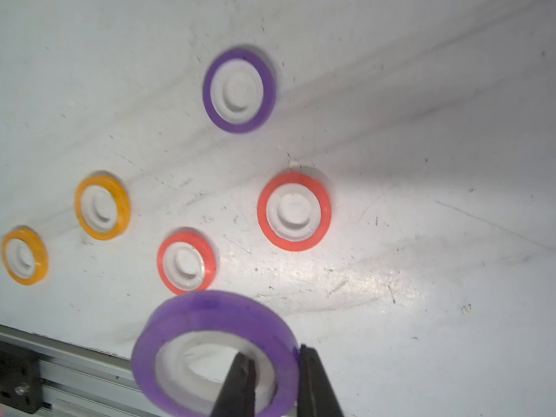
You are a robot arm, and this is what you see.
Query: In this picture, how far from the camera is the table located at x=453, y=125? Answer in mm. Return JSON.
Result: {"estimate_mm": 175}
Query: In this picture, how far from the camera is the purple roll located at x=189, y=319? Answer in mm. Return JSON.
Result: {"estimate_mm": 82}
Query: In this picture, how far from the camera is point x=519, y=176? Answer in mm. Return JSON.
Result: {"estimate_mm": 171}
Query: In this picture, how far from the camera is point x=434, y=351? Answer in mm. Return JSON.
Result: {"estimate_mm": 202}
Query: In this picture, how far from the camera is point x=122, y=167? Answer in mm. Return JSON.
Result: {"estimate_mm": 239}
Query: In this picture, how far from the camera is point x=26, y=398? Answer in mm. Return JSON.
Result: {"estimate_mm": 312}
